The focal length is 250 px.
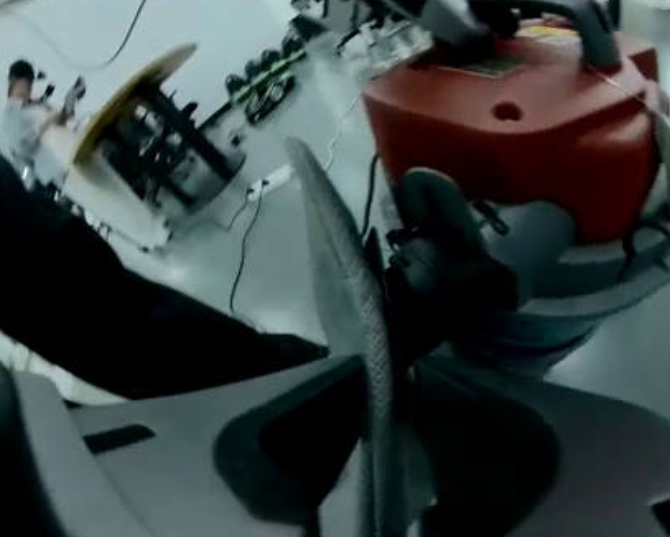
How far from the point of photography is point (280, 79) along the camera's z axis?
1987 mm

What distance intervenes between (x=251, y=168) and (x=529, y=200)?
1531mm

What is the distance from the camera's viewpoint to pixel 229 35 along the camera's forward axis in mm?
2649

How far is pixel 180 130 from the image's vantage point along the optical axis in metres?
1.242

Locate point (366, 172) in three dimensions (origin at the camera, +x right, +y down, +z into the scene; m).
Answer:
(0.103, -0.339, 0.831)

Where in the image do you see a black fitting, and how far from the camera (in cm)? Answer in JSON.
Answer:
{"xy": [446, 254], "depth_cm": 11.4}

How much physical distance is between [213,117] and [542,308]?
4496 mm

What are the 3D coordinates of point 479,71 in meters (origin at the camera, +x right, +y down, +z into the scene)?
(0.081, -0.116, 0.103)

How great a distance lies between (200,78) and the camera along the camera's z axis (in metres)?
2.922

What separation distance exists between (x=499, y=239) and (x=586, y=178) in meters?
0.053

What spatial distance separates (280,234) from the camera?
900 millimetres

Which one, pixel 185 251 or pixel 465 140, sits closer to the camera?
pixel 465 140

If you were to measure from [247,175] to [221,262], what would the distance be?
602mm

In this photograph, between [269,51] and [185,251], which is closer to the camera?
[185,251]

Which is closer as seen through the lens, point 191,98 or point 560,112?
point 560,112

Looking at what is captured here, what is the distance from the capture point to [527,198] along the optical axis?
0.307 feet

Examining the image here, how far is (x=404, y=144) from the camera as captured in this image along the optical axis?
0.129m

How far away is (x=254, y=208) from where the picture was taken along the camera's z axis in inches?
43.49
